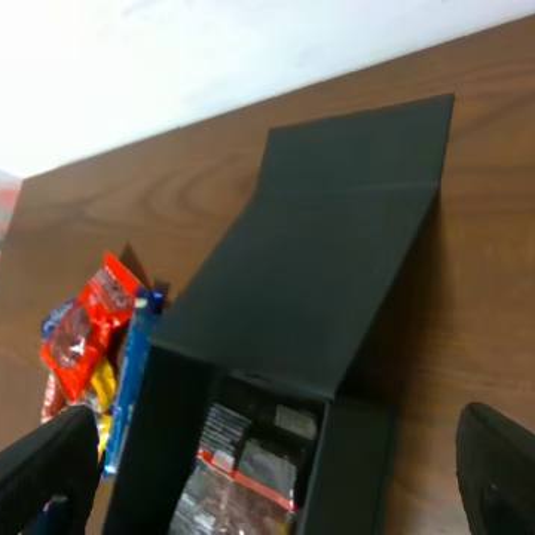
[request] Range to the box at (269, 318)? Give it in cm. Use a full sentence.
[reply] The box at (269, 318) has a depth from the camera of 35.3 cm.
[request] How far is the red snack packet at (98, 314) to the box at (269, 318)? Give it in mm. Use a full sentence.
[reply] distance from the red snack packet at (98, 314) to the box at (269, 318) is roughly 303 mm
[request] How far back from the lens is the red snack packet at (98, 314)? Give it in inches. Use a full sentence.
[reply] From where the picture was taken, the red snack packet at (98, 314) is about 22.7 in away.
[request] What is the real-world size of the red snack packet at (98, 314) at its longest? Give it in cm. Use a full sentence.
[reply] The true length of the red snack packet at (98, 314), not its pixel size, is 15.8 cm.
